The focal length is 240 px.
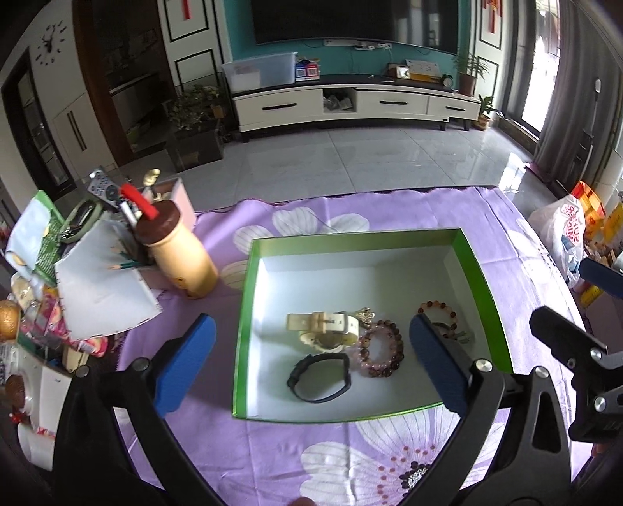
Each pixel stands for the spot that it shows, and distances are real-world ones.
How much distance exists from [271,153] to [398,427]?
1.57 m

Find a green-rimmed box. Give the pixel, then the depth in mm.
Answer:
(483, 280), 227 mm

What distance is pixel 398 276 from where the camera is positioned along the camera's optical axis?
32.2 centimetres

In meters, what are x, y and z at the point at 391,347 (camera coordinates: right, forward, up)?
(0.095, 0.258, -0.121)

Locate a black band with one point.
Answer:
(319, 376)

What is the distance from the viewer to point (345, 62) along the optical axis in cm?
145.9

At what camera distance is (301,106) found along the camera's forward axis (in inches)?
57.50

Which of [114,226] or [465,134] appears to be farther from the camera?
[465,134]

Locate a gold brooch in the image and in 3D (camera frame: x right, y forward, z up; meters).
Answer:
(364, 313), at (0.065, 0.279, -0.082)

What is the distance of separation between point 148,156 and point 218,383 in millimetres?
2359

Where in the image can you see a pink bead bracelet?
(380, 352)

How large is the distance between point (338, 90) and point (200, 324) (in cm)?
186.3

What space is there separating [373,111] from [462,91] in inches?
40.13

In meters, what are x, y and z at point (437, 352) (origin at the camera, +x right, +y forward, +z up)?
(0.050, 0.079, -0.042)

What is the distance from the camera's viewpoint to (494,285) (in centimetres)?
29.6

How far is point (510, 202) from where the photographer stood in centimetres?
41.8

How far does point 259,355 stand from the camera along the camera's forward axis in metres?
0.26

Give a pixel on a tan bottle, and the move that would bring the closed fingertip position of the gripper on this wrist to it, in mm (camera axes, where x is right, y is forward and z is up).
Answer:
(183, 257), offset (-160, 139, 21)

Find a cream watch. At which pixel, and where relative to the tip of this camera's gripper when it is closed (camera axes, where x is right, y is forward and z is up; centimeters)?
(327, 327), offset (1.6, 9.7, -4.5)

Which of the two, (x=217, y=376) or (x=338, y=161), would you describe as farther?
(x=338, y=161)

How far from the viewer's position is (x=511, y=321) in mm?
253

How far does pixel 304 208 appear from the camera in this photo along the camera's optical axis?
1.409 feet

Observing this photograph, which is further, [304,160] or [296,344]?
[304,160]
